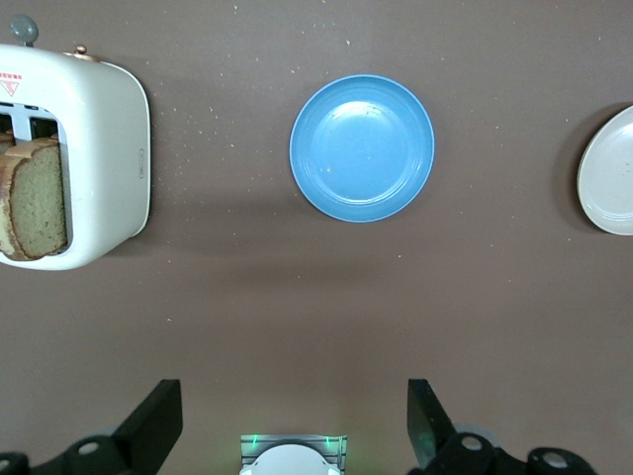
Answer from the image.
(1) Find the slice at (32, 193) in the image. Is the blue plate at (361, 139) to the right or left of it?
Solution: right
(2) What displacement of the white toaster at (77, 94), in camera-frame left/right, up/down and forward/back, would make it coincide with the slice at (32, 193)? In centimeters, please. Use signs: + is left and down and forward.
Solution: 2.9, 9.7, -2.0
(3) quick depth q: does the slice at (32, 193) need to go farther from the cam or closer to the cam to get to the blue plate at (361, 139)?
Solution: farther
